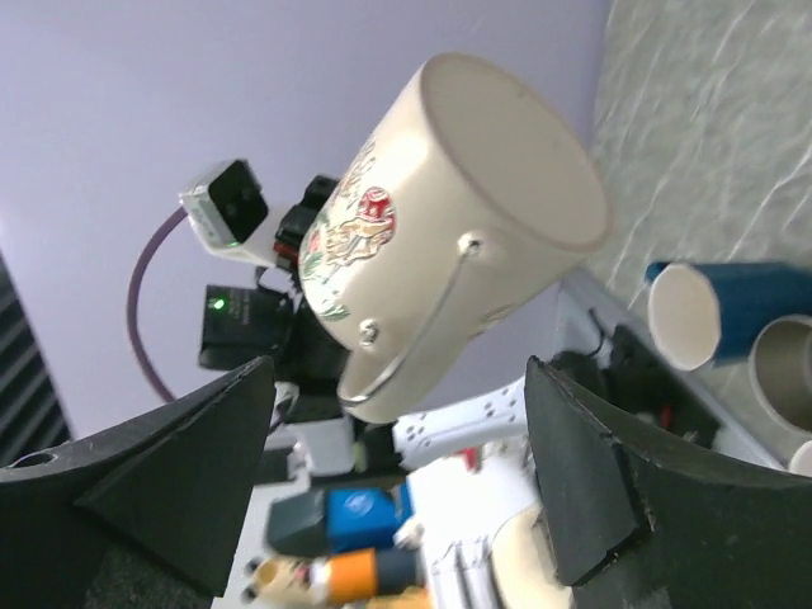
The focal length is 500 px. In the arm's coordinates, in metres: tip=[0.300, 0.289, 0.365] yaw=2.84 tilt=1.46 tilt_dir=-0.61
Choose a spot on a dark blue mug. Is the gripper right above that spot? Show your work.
Dark blue mug: at (723, 305)
Where the gripper would land: right of the picture
Offset right in the picture ≈ -0.152 m
Offset up in the picture ≈ -0.094 m
Picture right, in the arm's axes = (cos(yaw), sin(yaw)) = (cos(2.84), sin(2.84)) = (-0.955, 0.297)
Picture up, in the arm's axes = (-sin(yaw), cos(yaw)) = (-0.297, -0.955)
Move = offset right × picture right + offset up × picture up = -0.152 × (-0.955, 0.297) + (-0.094) × (-0.297, -0.955) = (0.173, 0.045) m
New position = tip + move = (0.300, 0.289) + (0.173, 0.045) = (0.473, 0.334) m
Distance to move = √(0.173² + 0.045²) = 0.179 m
Lined up (within 0.02 m)? 0.179 ≥ 0.02, so no
